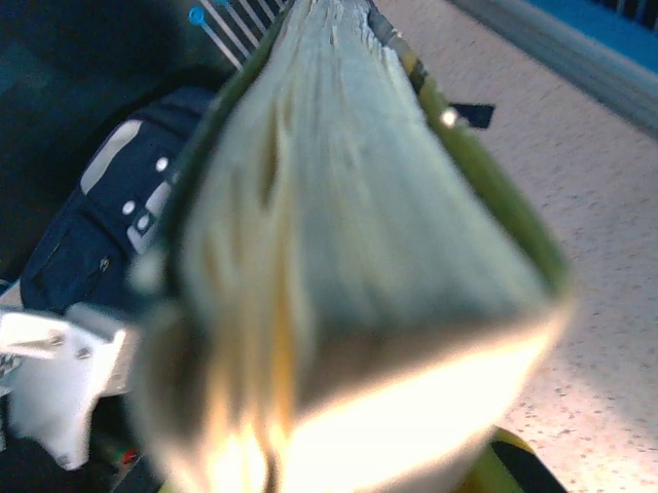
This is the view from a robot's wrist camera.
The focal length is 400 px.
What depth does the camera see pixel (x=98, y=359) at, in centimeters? 19.5 centimeters
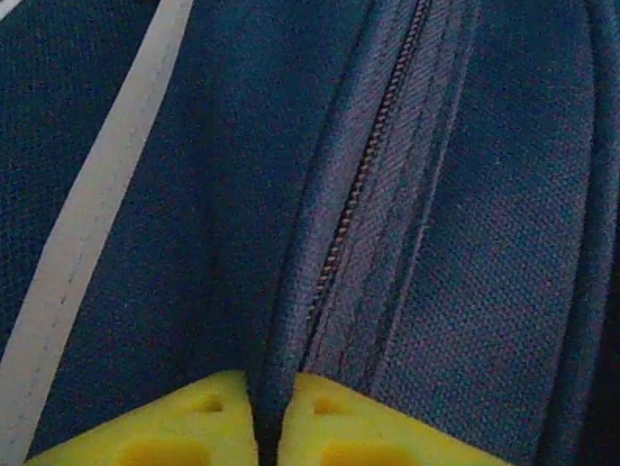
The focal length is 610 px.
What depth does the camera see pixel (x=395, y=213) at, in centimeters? 9.2 centimeters
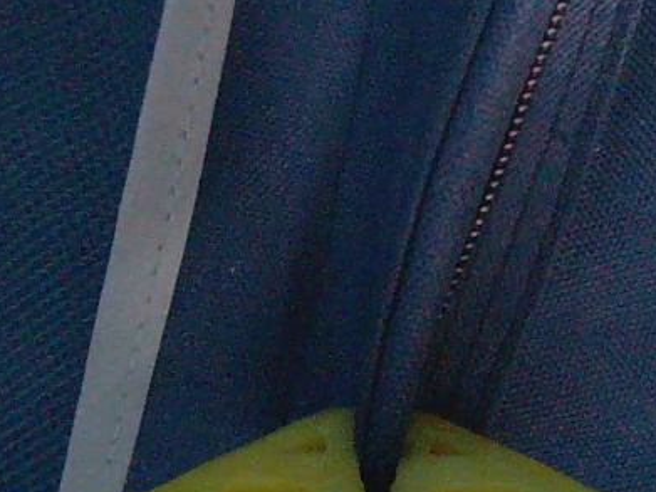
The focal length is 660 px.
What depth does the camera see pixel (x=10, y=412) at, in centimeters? 10.5 centimeters
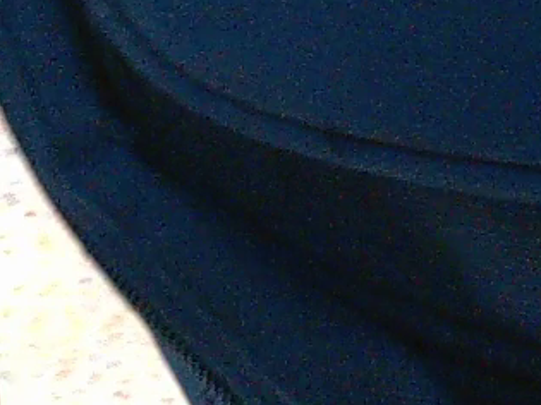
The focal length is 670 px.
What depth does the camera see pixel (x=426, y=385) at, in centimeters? 10.9 centimeters
